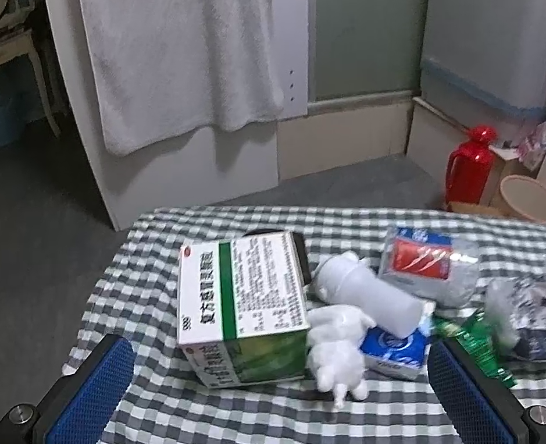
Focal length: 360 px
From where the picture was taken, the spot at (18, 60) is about 179.0 cm away.
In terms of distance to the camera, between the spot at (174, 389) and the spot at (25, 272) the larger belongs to the spot at (25, 272).
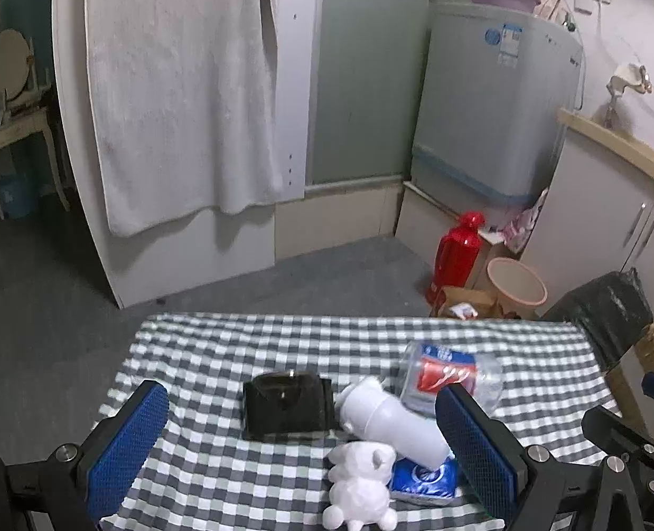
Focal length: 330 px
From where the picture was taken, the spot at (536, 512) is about 4.3 cm away.
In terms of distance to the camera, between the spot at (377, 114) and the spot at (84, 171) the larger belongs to the spot at (377, 114).
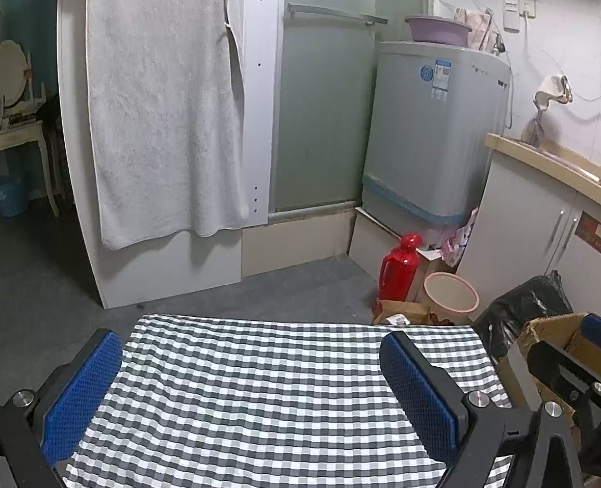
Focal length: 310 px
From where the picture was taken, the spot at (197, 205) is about 104.6 cm away.
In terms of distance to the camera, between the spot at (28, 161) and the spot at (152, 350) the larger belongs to the spot at (28, 161).
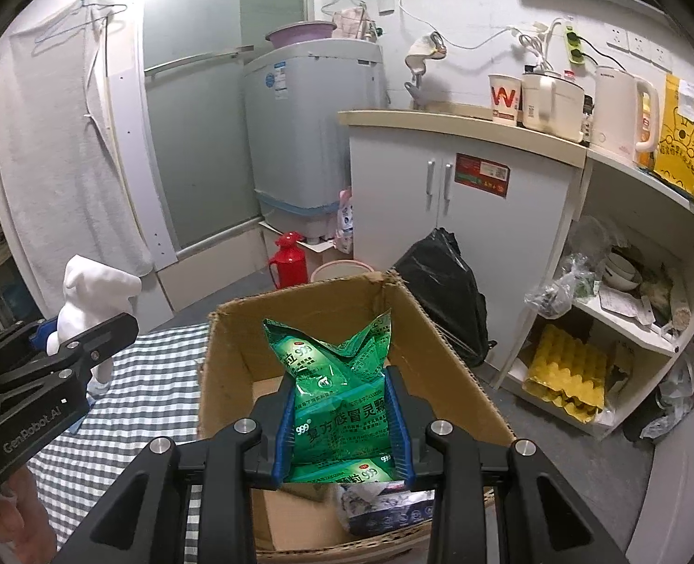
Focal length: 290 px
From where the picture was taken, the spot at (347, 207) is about 102.2 cm away.
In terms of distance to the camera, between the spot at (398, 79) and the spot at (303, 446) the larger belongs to the spot at (398, 79).
